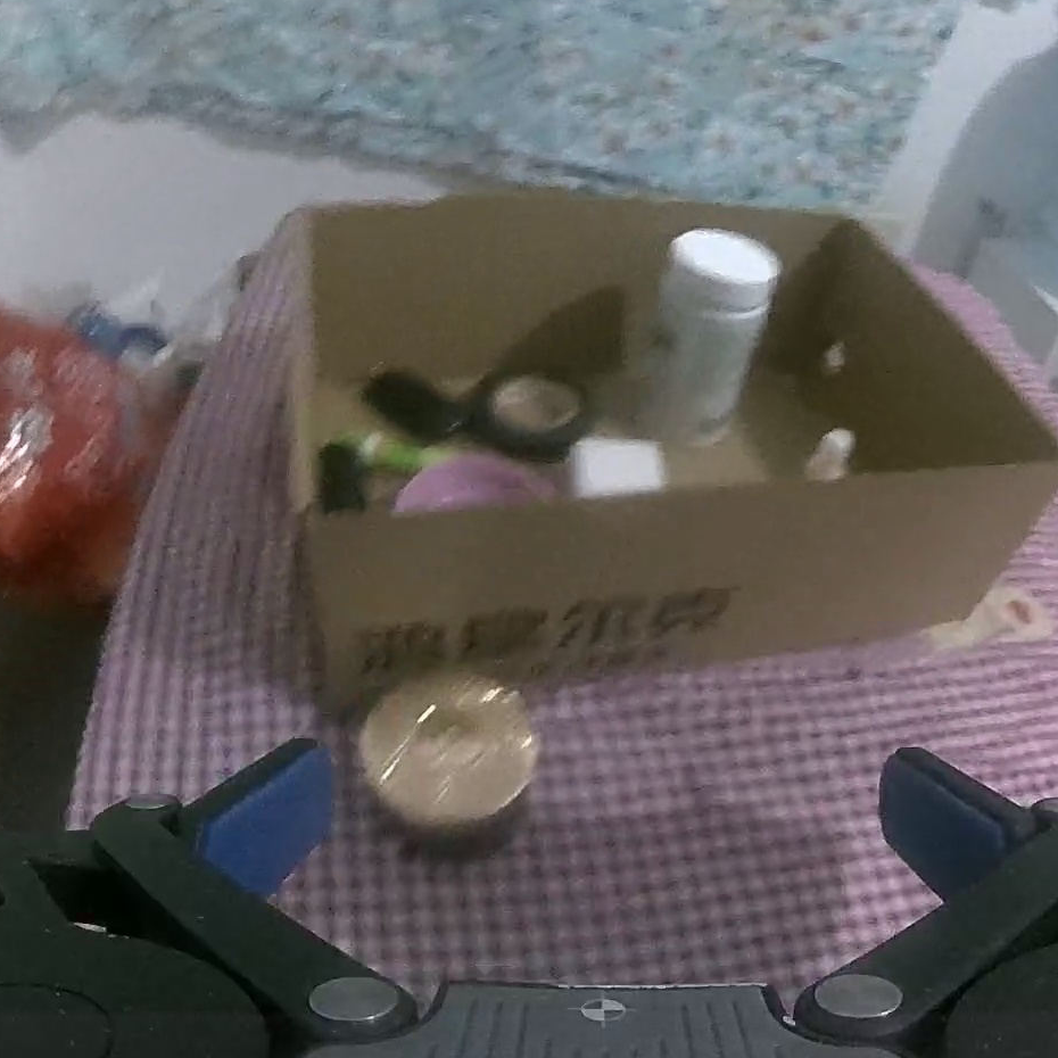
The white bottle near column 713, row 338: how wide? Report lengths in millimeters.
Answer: 48 millimeters
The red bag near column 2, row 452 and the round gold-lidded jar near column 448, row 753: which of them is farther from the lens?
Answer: the red bag
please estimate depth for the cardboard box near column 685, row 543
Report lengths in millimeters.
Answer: 275 millimeters
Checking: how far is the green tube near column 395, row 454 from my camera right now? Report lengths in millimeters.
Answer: 376 millimeters
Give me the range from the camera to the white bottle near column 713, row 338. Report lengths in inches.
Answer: 15.0 inches
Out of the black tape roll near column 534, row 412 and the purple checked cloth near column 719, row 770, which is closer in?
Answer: the purple checked cloth
